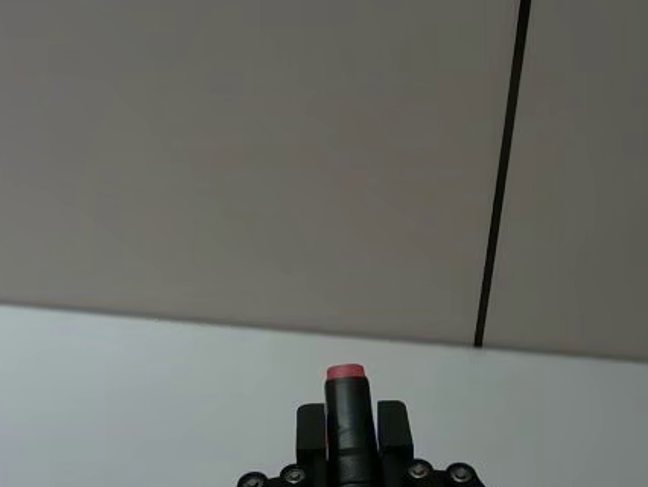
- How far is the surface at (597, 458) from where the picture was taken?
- 27.7 cm
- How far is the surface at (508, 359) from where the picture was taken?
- 32.8 cm
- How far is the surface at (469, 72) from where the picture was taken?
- 25.2 cm
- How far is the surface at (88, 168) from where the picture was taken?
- 31.7 cm
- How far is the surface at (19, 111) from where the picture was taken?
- 30.5 cm
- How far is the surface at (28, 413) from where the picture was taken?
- 31.6 cm
